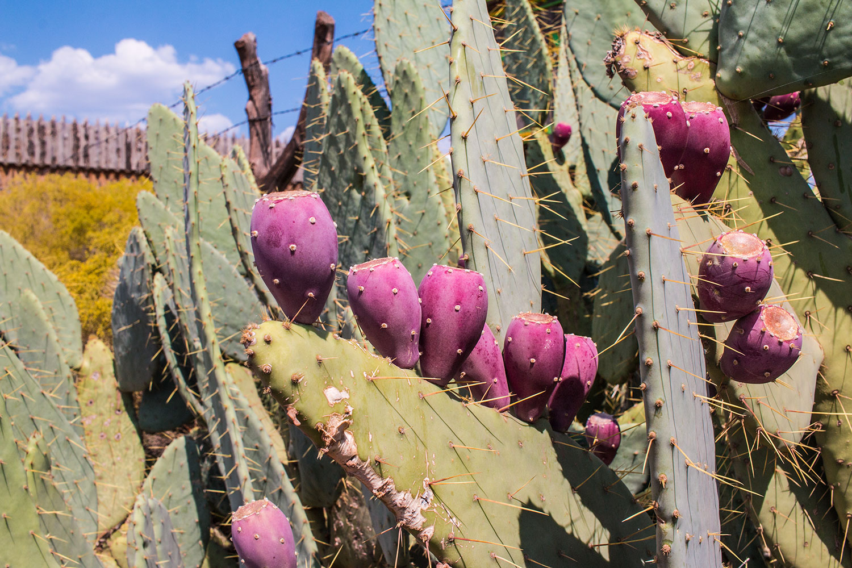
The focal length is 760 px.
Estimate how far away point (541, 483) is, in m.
0.518
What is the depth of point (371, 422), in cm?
43.0
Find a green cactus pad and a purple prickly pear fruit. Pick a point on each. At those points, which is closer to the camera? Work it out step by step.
Green cactus pad: pixel (754, 399), depth ≈ 57.2 cm
Purple prickly pear fruit: pixel (296, 250), depth ≈ 41.3 cm
Comparison: 41.3 < 57.2
Closer to the camera: purple prickly pear fruit
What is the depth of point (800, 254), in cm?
63.4
